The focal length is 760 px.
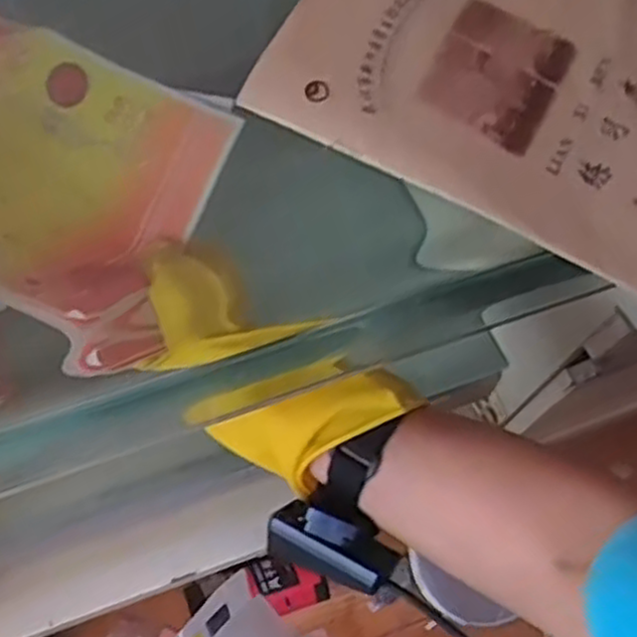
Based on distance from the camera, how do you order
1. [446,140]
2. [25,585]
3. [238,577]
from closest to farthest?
1. [446,140]
2. [238,577]
3. [25,585]

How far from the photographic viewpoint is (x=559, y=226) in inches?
12.97

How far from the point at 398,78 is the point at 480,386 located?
1.350ft

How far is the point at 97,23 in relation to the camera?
0.60 meters

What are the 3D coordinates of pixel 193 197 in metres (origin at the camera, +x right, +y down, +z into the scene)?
(-0.084, -0.078, 0.515)

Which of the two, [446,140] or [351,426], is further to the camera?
[351,426]

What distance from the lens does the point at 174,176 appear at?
0.53 metres

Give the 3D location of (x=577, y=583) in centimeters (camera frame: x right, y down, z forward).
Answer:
(11.5, 11.9, 33.7)

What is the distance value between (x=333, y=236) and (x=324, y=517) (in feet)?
0.60

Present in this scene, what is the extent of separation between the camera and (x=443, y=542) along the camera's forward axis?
37.8 centimetres

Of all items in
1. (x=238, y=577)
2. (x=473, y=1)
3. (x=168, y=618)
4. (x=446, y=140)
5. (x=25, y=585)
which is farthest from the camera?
(x=168, y=618)

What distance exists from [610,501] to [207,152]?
328mm

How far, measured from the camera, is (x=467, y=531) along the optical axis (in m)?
0.37

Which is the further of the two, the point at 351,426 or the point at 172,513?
the point at 172,513

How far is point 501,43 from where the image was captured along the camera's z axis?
36.5 centimetres

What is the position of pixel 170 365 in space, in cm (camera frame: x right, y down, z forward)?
(-8.7, 2.8, 44.2)

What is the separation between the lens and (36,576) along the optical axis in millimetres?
606

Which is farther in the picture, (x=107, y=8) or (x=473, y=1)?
(x=107, y=8)

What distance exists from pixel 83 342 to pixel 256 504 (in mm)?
228

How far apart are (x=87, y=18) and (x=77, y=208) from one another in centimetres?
15.7

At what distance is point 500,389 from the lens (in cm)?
68.8

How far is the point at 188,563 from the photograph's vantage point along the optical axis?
619mm
